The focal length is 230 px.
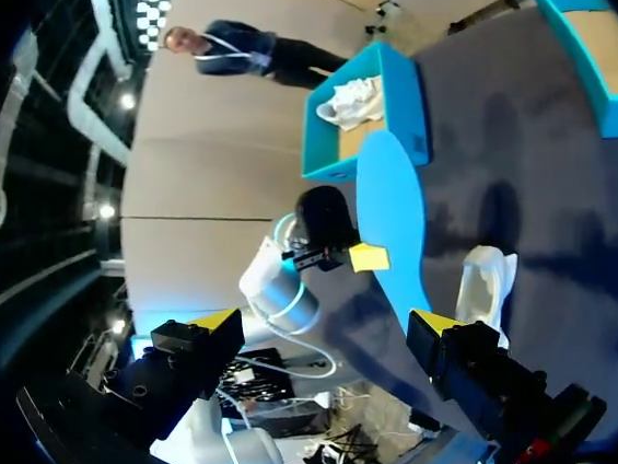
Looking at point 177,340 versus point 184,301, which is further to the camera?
point 184,301

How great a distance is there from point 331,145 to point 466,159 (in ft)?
1.573

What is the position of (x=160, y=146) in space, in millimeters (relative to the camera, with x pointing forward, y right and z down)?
(1489, -1219, -681)

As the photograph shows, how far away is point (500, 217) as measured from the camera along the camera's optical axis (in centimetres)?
31.3

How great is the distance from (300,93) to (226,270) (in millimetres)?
1663

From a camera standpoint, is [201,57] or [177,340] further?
[201,57]

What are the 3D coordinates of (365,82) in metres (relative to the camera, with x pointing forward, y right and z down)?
(0.504, 0.144, -0.397)

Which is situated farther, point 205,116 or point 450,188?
point 205,116

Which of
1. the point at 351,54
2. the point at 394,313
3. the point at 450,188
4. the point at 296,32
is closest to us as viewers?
the point at 450,188

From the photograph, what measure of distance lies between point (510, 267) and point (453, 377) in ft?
1.199

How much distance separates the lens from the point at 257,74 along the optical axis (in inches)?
48.08

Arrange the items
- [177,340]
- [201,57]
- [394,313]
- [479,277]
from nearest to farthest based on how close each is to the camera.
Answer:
[177,340] → [479,277] → [394,313] → [201,57]

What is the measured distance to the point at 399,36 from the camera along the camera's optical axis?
4.263ft

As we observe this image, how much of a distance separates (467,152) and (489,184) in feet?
0.272

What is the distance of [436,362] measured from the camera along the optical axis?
7.3cm

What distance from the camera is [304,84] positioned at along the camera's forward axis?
1.371 metres

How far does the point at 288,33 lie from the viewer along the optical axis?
1374 millimetres

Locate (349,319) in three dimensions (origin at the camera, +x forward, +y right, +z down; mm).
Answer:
(720, 131, 290)

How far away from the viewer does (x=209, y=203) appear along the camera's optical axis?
5.538 ft

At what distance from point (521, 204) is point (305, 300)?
1.498 feet

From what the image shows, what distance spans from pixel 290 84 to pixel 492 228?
1.520m

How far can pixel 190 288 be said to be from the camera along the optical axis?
66.06 inches

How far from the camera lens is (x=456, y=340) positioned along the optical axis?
6.6 centimetres
